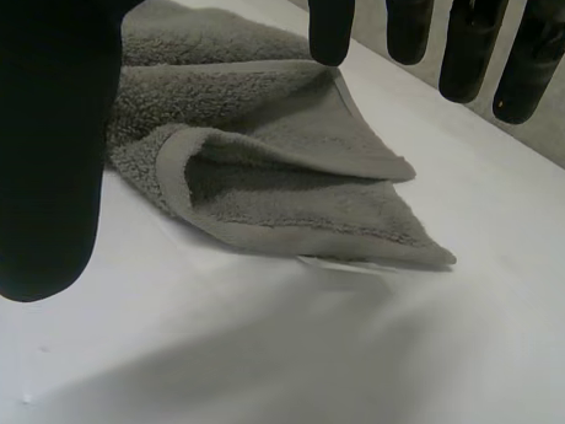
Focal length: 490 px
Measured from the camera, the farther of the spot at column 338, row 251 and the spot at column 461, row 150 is the spot at column 461, row 150.
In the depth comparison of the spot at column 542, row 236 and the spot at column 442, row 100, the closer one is the spot at column 542, row 236.
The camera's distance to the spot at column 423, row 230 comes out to 0.383 meters.
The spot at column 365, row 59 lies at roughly 0.683 meters from the camera.
